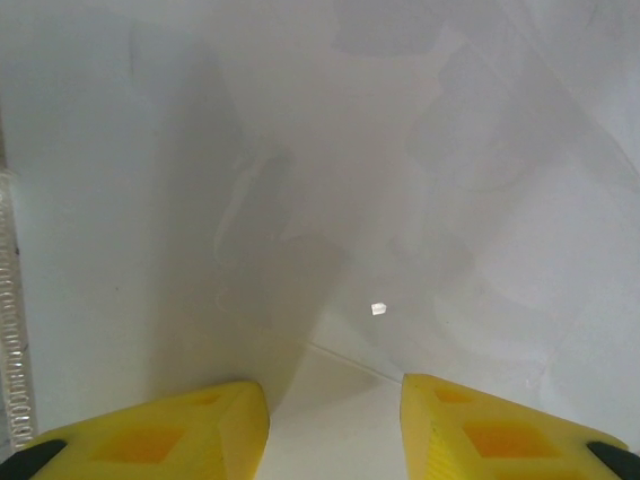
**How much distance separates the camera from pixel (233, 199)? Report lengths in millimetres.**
83 mm.

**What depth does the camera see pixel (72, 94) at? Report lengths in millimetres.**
70 mm.

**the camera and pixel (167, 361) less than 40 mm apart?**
No.

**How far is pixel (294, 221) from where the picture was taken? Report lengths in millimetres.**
87 mm.

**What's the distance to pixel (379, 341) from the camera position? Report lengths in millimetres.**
100 mm.

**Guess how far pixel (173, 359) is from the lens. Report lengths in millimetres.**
87 mm.

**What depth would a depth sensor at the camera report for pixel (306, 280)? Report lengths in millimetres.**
91 mm.

